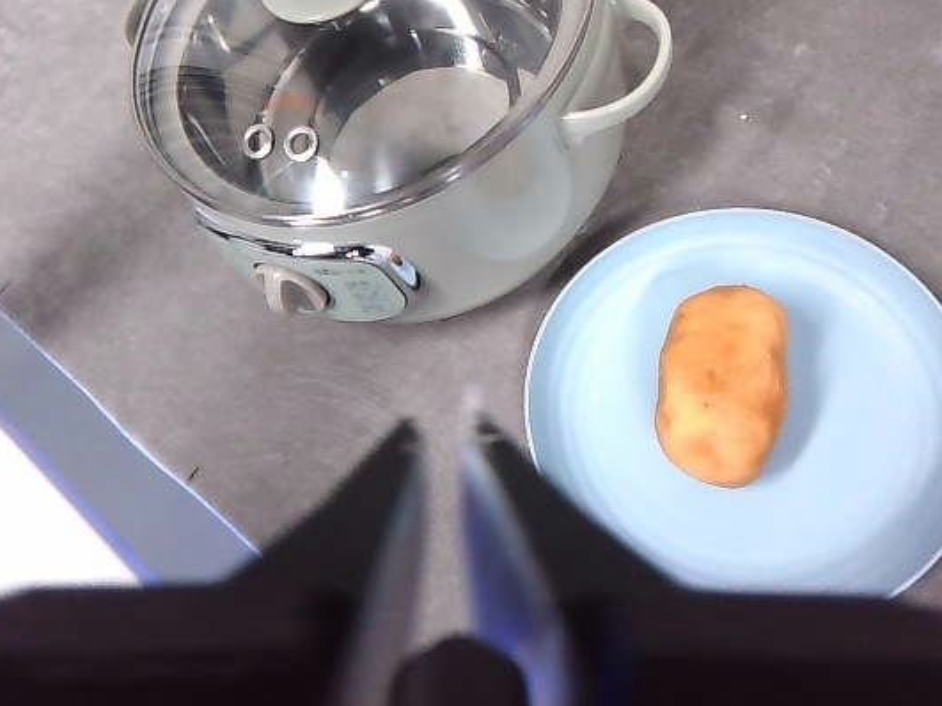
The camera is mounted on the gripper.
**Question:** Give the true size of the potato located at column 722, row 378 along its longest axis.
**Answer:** 9.0 cm

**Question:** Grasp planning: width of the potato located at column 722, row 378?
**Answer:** 5.3 cm

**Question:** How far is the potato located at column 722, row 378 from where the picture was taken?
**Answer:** 34.9 cm

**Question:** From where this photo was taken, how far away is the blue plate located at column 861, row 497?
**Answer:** 36.2 cm

